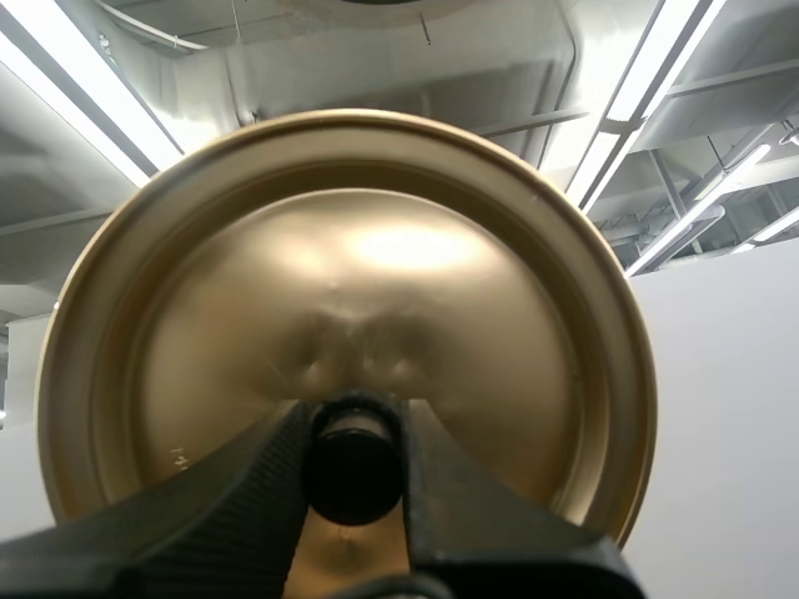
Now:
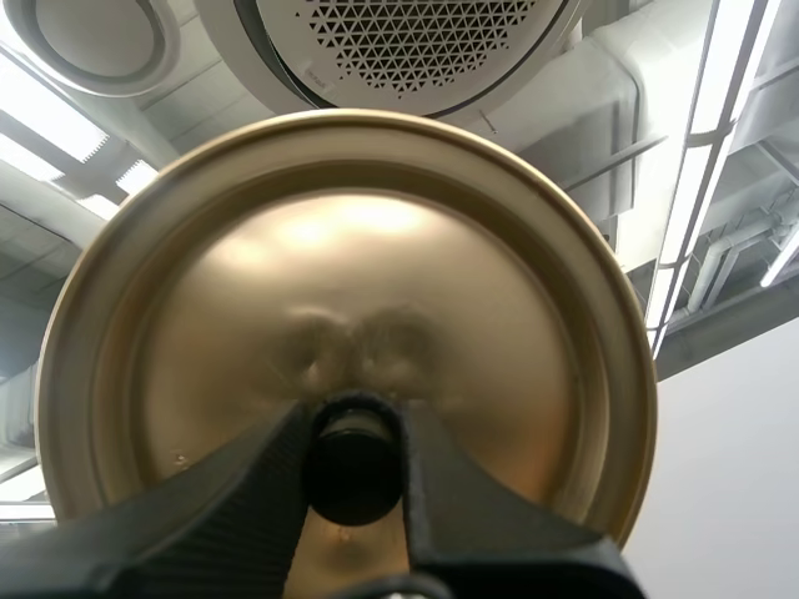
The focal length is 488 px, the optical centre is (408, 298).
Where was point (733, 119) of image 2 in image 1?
[644, 116]
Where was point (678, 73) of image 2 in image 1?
[614, 54]
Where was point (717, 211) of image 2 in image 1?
[602, 206]
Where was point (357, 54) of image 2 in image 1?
out of view
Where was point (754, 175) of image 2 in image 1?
[640, 183]
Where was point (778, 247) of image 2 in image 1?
[639, 253]
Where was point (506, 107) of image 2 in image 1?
[447, 26]
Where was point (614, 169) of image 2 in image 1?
[531, 130]
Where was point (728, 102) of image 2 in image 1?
[645, 98]
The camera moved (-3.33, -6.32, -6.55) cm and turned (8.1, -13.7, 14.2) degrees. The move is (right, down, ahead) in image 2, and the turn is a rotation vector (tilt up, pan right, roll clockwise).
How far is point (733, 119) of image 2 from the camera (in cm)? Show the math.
In image 1: (644, 116)
Lens distortion: small
Without the rotation = (644, 116) rotated by (-8.1, 13.7, -14.2) degrees = (738, 99)
Parallax in y = 99 − 119 = -20 px
Pixels from centre = 99 − 298 = -199 px
Depth = (focal length × move down − pixels from centre × move ahead) / parallax = (488 × (-6.32) − (-199) × (-6.55)) / (-20) = (-3084.16 − 1303.45) / (-20) = -4387.61 / (-20) = 219.4 cm
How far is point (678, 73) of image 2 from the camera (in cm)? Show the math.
In image 1: (614, 54)
Lens distortion: small
Without the rotation = (614, 54) rotated by (-8.1, 13.7, -14.2) degrees = (682, 52)
Parallax in y = 52 − 73 = -21 px
Pixels from centre = 52 − 298 = -246 px
Depth = (focal length × move down − pixels from centre × move ahead) / parallax = (488 × (-6.32) − (-246) × (-6.55)) / (-21) = (-3084.16 − 1611.3) / (-21) = -4695.46 / (-21) = 223.6 cm
